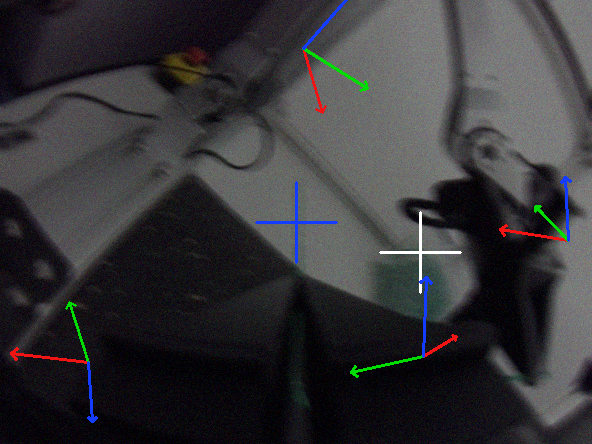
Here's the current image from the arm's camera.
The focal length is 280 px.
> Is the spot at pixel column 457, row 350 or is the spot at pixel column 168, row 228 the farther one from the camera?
spot at pixel column 168, row 228
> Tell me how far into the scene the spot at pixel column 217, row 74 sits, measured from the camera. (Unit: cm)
24.2
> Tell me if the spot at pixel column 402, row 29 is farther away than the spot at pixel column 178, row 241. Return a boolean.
true
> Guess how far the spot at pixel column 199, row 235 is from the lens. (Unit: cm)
30.6
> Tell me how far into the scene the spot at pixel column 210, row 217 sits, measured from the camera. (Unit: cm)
33.5
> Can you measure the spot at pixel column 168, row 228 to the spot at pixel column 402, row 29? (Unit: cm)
64.2
